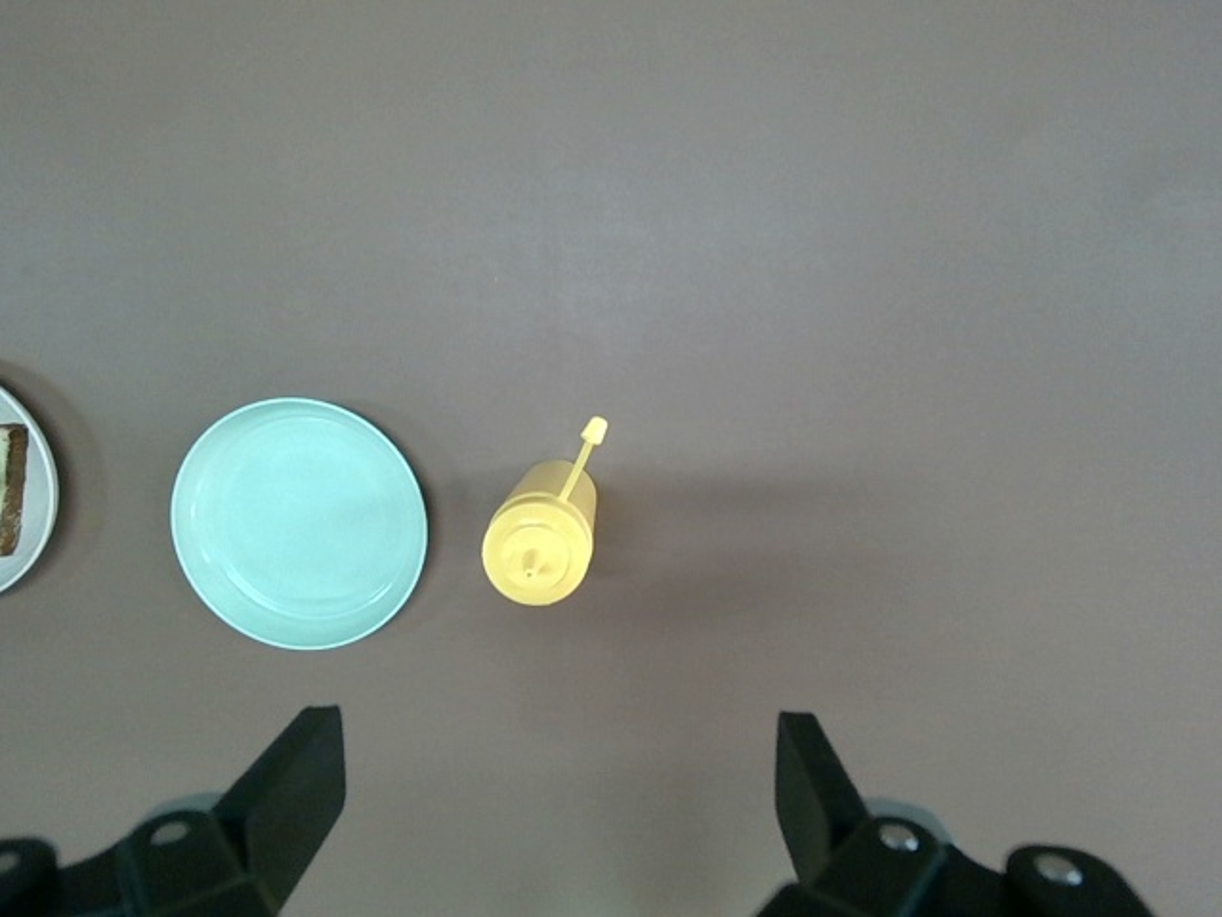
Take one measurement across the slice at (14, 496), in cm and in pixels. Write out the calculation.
True span ~ 10.2 cm
Opposite edges: (14, 425), (14, 551)
Span in pixels = 551 - 425 = 126 px
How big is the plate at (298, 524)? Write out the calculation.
True span ~ 19.6 cm
Opposite edges: (172, 523), (426, 523)
Span in pixels = 426 - 172 = 254 px
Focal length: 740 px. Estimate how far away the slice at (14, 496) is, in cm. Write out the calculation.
Depth = focal length * true span / span in pixels = 740 * 10.2 / 126 = 59.9 cm
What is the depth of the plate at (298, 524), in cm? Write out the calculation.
Depth = focal length * true span / span in pixels = 740 * 19.6 / 254 = 57.1 cm
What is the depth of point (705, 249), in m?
0.556
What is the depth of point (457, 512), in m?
0.587
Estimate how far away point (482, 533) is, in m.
0.589
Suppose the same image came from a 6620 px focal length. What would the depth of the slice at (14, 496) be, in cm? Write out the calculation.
Depth = focal length * true span / span in pixels = 6620 * 10.2 / 126 = 535.9 cm
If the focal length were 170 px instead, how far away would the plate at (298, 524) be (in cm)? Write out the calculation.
Depth = focal length * true span / span in pixels = 170 * 19.6 / 254 = 13.1 cm
